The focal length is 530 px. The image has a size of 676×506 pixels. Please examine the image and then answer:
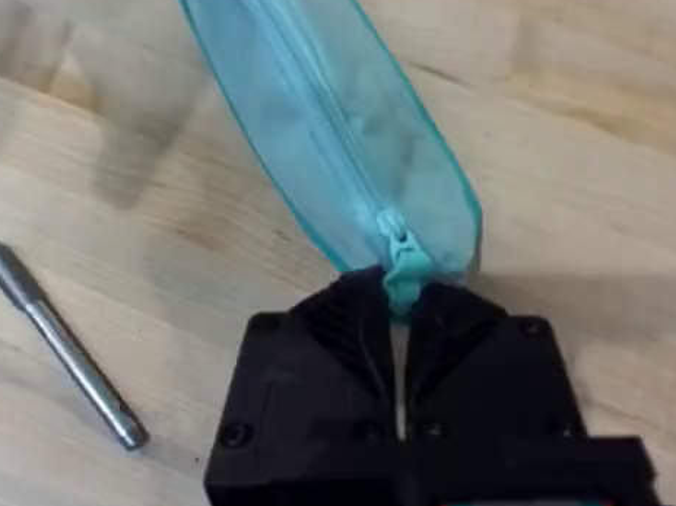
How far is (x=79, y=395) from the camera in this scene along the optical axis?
309mm

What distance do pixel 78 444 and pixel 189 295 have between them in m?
0.100

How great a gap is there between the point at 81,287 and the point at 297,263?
0.123 metres

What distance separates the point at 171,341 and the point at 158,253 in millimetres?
50

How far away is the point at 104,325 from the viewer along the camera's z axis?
12.21 inches

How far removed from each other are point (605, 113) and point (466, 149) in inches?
2.94

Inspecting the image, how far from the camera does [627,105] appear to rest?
0.868ft

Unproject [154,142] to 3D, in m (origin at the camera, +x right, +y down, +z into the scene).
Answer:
(-0.103, -0.063, 0.314)

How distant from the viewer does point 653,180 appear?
259 mm

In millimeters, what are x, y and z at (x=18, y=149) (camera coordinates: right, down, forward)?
(-184, -60, 329)

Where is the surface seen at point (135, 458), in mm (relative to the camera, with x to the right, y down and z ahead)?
(-108, 110, 300)

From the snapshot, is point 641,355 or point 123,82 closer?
point 641,355

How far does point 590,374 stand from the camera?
25.9 cm

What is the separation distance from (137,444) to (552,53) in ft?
0.990

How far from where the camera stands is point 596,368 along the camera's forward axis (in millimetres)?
258

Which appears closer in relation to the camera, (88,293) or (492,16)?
(492,16)

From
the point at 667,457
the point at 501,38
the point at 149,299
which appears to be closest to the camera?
the point at 667,457

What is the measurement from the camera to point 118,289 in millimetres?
310

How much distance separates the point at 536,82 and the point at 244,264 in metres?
0.186

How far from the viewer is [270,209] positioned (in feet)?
0.977

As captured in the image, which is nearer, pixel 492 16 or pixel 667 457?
pixel 667 457

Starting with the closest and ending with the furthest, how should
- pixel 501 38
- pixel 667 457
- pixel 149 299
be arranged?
pixel 667 457, pixel 501 38, pixel 149 299

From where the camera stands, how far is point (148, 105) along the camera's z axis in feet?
1.037
